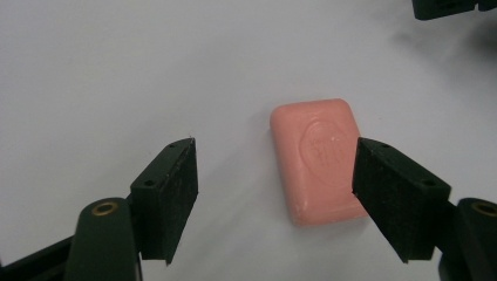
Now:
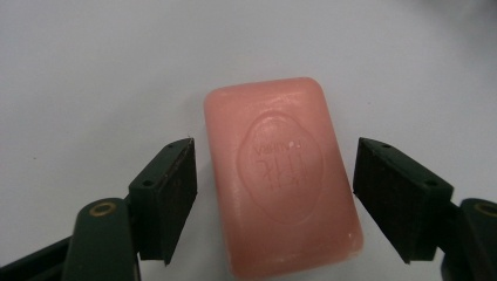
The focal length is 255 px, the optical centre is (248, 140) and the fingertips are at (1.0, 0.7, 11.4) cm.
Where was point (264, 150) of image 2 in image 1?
[316, 142]
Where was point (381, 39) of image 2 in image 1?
[387, 74]
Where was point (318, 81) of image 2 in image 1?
[346, 101]
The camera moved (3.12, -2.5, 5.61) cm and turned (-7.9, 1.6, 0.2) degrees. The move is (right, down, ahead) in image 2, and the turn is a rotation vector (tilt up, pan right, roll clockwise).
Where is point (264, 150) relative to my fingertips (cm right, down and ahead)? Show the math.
Same point in image 1: (316, 142)
Lens distortion: small
Corrected for the turn = (316, 142) rotated by (7.9, -1.6, -0.2) degrees = (309, 107)
Disparity in x = 309 - 264 = 45 px
Pixels from centre = 309 - 248 = 61 px
Depth = (focal length * move right - pixels from centre * move ahead) / disparity = (255 * 3.12 - 61 * 5.61) / 45 = (795.6 - 342.21) / 45 = 453.39 / 45 = 10.1 cm
Right of the camera = (x - centre x) * depth / focal length = (264 - 248) * 10.1 / 255 = 0.6 cm
Down from the camera = (y - centre y) * depth / focal length = (150 - 140) * 10.1 / 255 = 0.4 cm
Offset = (right, down, depth) - fingertips = (0.6, 0.4, 10.1) - (1.0, 0.7, 11.4) = (-0.4, -0.3, -1.3) cm
Would closing now pinch that exact spot? yes
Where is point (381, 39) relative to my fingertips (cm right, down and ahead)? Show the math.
Same point in image 1: (387, 74)
Lens distortion: small
Corrected for the turn = (387, 74) rotated by (7.9, -1.6, -0.2) degrees = (384, 36)
Disparity in x = 384 - 381 = 3 px, too small to triangulate
Depth ≈ 15.1 cm
Right of the camera = (x - centre x) * depth / focal length = (381 - 248) * 15.1 / 255 = 7.9 cm
Down from the camera = (y - centre y) * depth / focal length = (39 - 140) * 15.1 / 255 = -6.0 cm
Offset = (right, down, depth) - fingertips = (7.9, -6.0, 15.1) - (1.0, 0.7, 11.4) = (6.9, -6.7, 3.7) cm
Would closing now pinch that exact spot? no
